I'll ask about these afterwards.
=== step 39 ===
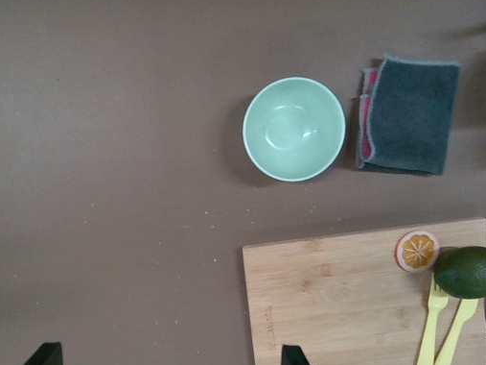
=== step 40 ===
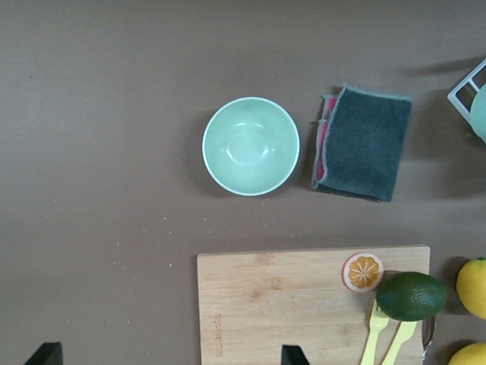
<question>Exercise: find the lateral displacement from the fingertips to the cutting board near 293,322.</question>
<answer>Right 150 millimetres</answer>
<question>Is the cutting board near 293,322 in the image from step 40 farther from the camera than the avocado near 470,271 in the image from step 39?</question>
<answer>Yes</answer>
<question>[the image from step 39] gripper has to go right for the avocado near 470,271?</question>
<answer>Yes</answer>
